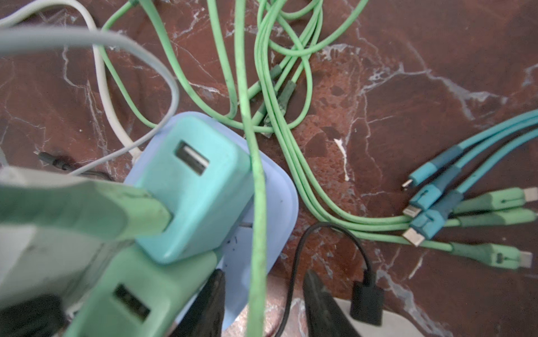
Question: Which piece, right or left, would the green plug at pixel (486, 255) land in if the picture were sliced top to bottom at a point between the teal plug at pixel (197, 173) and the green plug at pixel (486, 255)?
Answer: right

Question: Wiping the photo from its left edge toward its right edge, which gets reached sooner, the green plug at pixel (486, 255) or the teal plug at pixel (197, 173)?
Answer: the teal plug

